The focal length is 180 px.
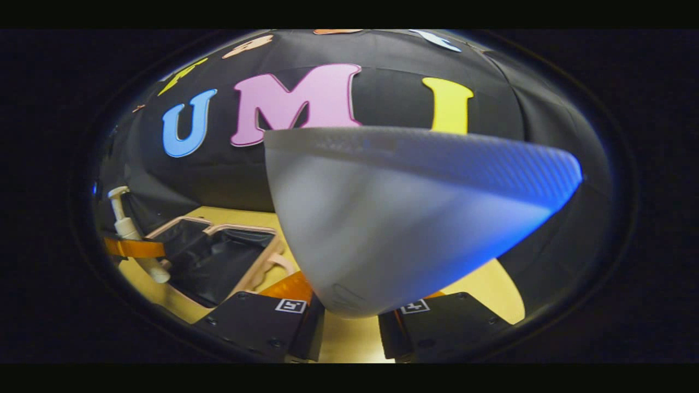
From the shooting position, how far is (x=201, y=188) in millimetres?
514

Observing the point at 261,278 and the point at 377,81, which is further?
the point at 377,81

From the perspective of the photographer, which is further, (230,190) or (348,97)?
(230,190)

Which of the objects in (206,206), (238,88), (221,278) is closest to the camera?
(221,278)

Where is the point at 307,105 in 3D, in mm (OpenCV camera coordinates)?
(-105, -271, 362)

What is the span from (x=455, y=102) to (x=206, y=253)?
81.2 centimetres

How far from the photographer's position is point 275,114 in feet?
1.209

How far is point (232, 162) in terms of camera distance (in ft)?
1.438

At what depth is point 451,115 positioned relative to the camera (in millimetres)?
365

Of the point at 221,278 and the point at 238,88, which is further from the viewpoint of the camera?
the point at 238,88

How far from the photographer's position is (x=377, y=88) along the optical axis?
343mm

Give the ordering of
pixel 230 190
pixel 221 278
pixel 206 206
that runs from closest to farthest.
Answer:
1. pixel 221 278
2. pixel 230 190
3. pixel 206 206

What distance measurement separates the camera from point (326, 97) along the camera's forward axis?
354mm

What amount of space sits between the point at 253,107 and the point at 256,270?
44.9 centimetres

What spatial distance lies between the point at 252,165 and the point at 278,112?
0.192 m

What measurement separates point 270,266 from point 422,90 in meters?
0.596

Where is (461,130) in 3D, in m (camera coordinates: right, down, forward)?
(0.319, -0.229, 0.384)

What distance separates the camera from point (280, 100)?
0.350 meters

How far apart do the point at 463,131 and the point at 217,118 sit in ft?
2.431

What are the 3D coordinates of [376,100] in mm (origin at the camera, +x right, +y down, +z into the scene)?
(66, -282, 360)

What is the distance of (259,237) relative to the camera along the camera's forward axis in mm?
375

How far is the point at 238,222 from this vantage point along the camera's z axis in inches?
20.02

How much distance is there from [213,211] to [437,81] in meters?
0.959
